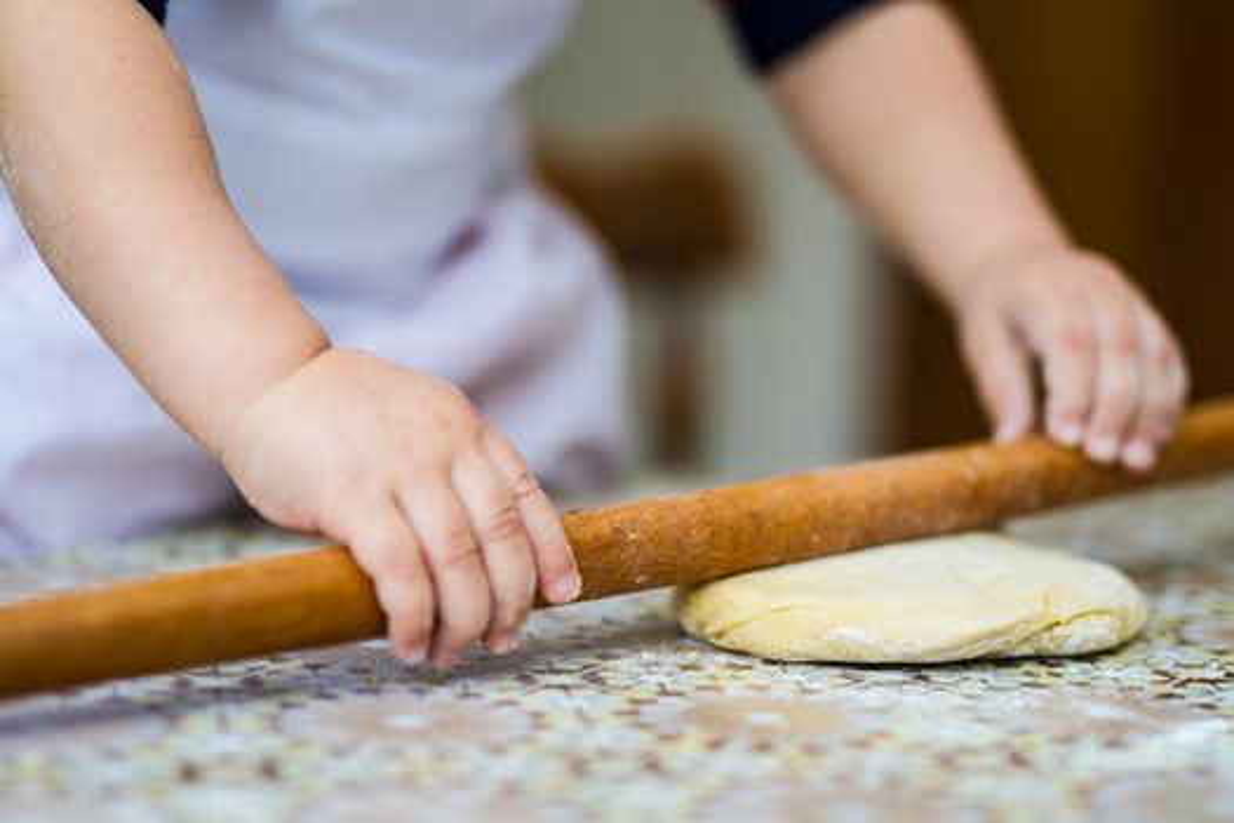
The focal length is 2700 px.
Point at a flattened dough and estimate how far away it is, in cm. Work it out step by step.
Location: (922, 603)
Opposite edges: (682, 612), (1138, 598)
Size in pixels = √((1138 - 682)² + (612 - 598)²) = 456 px
Real size ≈ 12.5 cm
Depth = focal length · real size / size in pixels = 2700 · 12.5 / 456 = 74.0 cm
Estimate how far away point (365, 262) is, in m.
0.98
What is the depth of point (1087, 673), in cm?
73.4
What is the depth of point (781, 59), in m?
1.07
